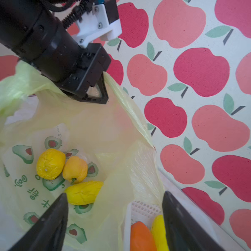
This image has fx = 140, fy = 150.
Range to pixel (212, 90)? A rough figure will do.
=> 528 mm
Report the depth difference of pixel (196, 112) with respect to pixel (63, 232). A rough figure will do.
=> 481 mm
For pixel (41, 211) and pixel (5, 20), whose distance to the camera is larger?
=> pixel (41, 211)
Estimate how far from the lens pixel (242, 220) is. A rough figure will do.
=> 591 mm
